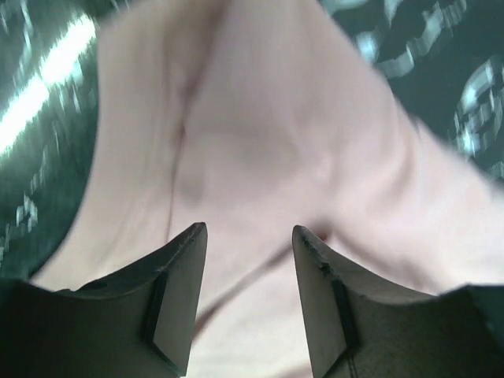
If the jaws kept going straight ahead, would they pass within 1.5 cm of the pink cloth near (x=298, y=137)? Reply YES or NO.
NO.

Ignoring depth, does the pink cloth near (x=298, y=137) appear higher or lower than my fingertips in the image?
Higher.

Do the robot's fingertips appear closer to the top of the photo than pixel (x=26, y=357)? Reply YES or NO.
YES.

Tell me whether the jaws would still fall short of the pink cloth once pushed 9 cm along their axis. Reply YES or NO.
NO.

